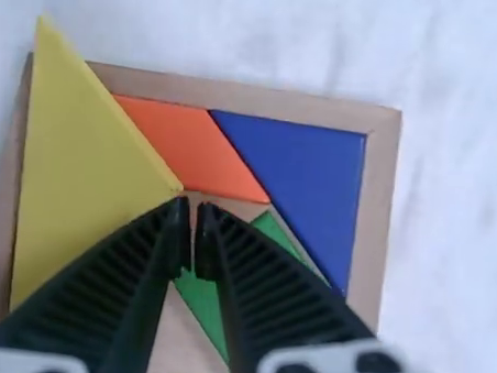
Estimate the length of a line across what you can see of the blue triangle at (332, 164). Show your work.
Physical size ~ 3.4 cm
Edge pixels: (275, 205), (365, 142)
Apparent size = sqrt((365 - 275)**2 + (205 - 142)**2) = 110 px
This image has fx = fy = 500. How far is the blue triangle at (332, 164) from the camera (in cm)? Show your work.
Depth = focal length * physical size / apparent size = 500 * 3.4 / 110 = 15.5 cm
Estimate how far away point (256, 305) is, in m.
0.091
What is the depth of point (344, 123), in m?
0.156
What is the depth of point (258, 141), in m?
0.157
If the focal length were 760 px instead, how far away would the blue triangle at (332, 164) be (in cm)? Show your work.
Depth = focal length * physical size / apparent size = 760 * 3.4 / 110 = 23.5 cm
